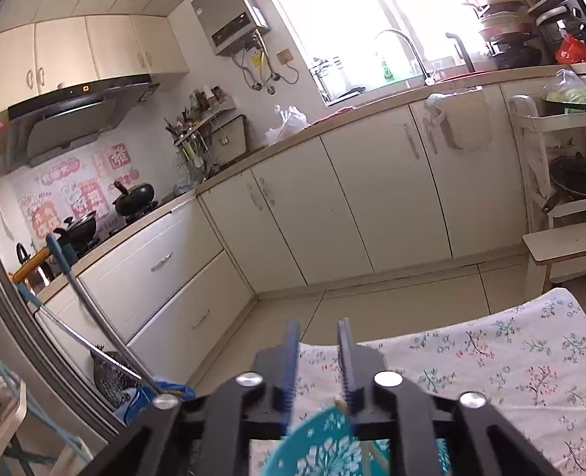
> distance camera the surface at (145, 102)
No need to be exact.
67in
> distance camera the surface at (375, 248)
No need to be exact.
47in
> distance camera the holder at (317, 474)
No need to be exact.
5in
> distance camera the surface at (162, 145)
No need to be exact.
73in
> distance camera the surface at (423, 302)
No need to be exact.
40in
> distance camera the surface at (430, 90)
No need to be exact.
31in
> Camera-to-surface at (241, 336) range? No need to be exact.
55in
